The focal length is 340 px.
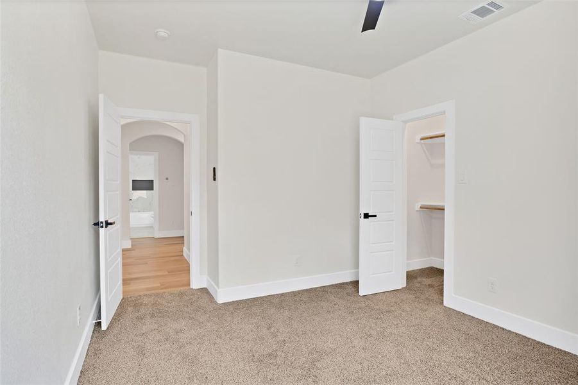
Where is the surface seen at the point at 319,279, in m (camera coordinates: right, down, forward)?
(0.37, 1.06, 4.17)

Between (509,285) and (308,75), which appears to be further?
(308,75)

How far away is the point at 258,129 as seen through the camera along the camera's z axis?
12.5ft

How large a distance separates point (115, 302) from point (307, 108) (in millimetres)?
2929

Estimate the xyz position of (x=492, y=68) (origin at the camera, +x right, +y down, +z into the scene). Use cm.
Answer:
(181, -111, 304)

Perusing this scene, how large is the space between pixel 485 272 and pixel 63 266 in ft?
10.8

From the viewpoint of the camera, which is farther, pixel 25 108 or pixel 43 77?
pixel 43 77

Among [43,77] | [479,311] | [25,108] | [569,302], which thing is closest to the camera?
[25,108]

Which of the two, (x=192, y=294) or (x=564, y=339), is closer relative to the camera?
(x=564, y=339)

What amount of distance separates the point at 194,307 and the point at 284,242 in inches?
47.2

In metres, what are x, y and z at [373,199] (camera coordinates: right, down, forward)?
(0.97, 0.08, 3.89)

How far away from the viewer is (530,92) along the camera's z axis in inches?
109

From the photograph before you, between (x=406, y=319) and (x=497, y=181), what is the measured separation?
1.48 m

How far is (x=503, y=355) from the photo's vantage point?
2.44 m

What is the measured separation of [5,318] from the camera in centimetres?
108

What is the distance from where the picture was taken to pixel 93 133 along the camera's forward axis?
3.20 m

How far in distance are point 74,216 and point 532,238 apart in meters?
3.42

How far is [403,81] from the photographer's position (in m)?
4.03

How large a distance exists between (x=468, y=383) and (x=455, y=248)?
153 cm

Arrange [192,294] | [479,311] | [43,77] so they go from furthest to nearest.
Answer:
1. [192,294]
2. [479,311]
3. [43,77]

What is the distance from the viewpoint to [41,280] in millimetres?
1476

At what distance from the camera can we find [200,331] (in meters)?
2.87

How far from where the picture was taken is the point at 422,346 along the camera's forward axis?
2.57m
